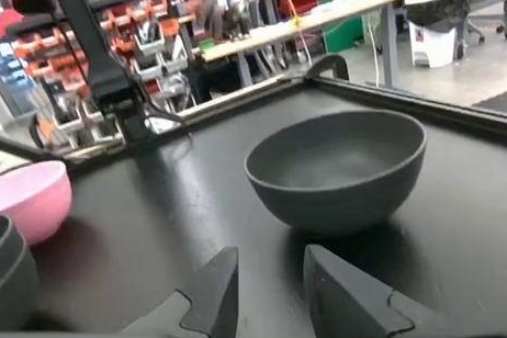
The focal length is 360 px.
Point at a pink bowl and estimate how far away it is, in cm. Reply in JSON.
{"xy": [41, 199], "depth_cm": 42.8}
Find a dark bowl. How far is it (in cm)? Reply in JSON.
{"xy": [334, 169], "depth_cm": 36.2}
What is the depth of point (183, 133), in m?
0.706
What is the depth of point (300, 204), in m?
0.262
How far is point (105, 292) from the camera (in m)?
0.347
